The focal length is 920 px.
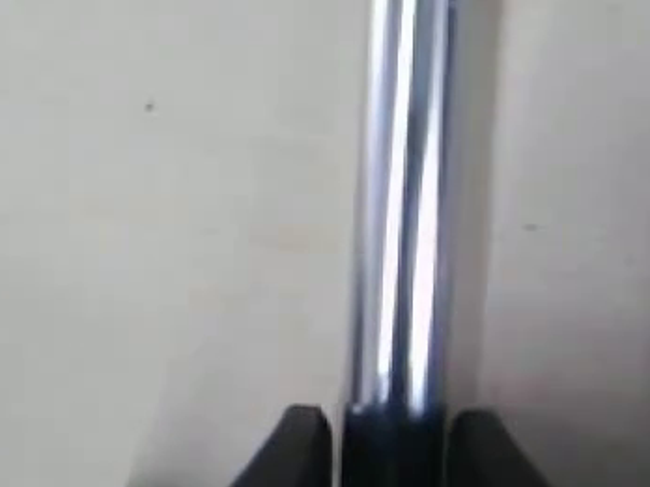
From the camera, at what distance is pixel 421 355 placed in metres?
0.108

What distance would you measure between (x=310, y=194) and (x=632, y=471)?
0.056 meters

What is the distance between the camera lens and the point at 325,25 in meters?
0.125

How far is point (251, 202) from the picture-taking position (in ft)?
0.435

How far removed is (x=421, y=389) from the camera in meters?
0.108

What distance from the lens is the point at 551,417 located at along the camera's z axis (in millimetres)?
117

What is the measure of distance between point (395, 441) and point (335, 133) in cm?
4.3

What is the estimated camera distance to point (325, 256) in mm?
129

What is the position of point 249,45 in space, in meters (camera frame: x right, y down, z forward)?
(-0.011, -0.028, 0.130)

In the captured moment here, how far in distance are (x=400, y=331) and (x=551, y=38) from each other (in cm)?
4.1

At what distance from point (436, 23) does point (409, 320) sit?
3.5cm

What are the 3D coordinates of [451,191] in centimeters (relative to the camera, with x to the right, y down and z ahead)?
(1.5, -0.6, 11.0)

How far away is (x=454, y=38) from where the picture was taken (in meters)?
0.109

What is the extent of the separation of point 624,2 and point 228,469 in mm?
85

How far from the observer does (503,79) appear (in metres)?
0.115

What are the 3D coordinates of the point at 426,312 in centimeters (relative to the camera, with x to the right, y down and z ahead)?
(1.2, 0.8, 10.9)

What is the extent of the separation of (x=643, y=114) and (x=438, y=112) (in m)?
0.025

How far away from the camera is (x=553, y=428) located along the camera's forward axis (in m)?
0.117
